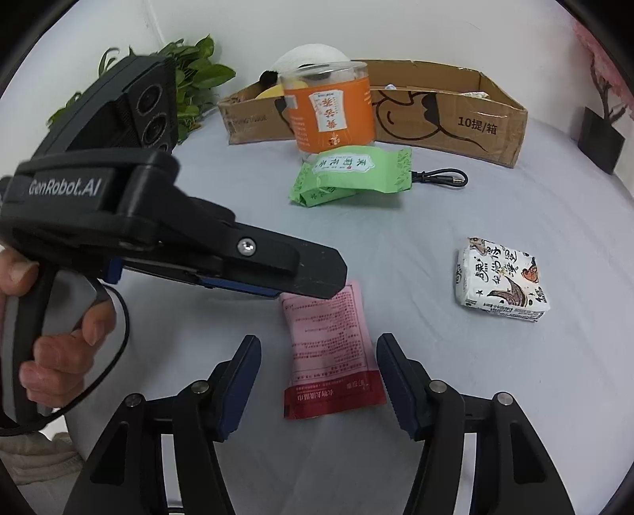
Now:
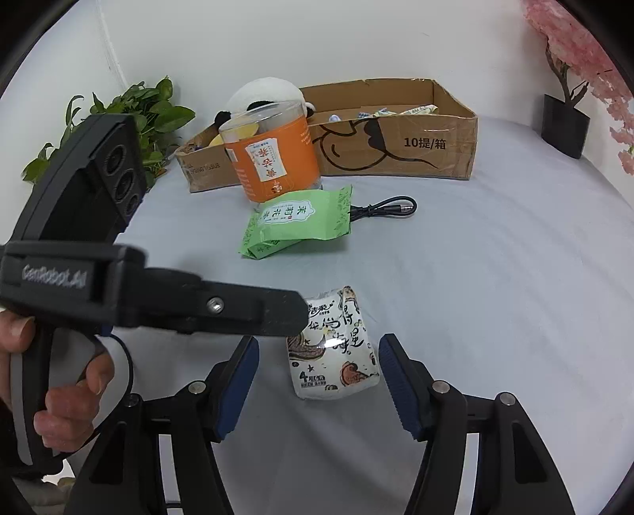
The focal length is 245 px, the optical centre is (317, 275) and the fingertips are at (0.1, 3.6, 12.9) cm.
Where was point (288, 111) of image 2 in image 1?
[355, 68]
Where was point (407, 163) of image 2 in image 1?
[458, 141]
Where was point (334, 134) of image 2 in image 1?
[392, 101]
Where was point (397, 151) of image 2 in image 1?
[450, 128]
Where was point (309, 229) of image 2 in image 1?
[369, 180]
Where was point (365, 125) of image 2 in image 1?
[423, 98]
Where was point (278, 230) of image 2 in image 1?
[336, 178]
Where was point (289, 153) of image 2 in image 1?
[352, 108]
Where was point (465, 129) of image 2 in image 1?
[516, 120]
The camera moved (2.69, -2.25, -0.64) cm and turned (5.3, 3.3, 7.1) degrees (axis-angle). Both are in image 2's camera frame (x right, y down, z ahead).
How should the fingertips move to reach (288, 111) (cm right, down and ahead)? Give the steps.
Match in image 1: (355, 68)
Lens distortion: too large to triangulate
Estimated depth ≈ 16.9 cm
Right of the camera ≈ -2.4 cm
Down from the camera ≈ -13.7 cm
From the fingertips = (right, down, depth) − fingertips = (-2.4, -13.7, 16.9) − (0.1, 3.6, 12.9) = (-2.5, -17.3, 4.0) cm
Between the fingers? no
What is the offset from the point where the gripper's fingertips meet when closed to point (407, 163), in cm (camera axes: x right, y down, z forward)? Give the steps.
Match in image 1: (458, 141)
Lens distortion: too large to triangulate
Estimated depth ≈ 23.7 cm
Right of the camera ≈ 9.9 cm
Down from the camera ≈ -12.4 cm
From the fingertips = (right, down, depth) − fingertips = (9.9, -12.4, 23.7) − (0.1, 3.6, 12.9) = (9.8, -16.0, 10.8) cm
Between the fingers? no
